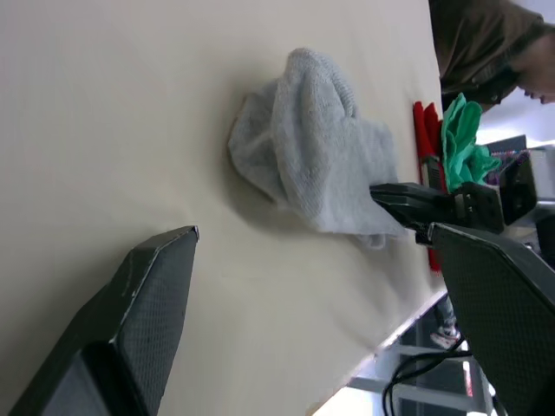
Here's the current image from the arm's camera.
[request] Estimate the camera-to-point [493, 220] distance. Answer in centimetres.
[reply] It's roughly 23.2cm from the lens.
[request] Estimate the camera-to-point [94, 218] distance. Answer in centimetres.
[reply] It's roughly 8.5cm from the lens.
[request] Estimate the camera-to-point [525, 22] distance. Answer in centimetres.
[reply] It's roughly 94.0cm from the lens.
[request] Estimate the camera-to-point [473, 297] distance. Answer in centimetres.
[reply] It's roughly 8.1cm from the lens.
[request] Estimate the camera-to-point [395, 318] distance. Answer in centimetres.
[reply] It's roughly 24.8cm from the lens.
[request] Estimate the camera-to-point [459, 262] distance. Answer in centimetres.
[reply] It's roughly 8.7cm from the lens.
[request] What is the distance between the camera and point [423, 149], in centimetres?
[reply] Close to 41.0cm.
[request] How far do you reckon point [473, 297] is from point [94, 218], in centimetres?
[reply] About 9.5cm apart.
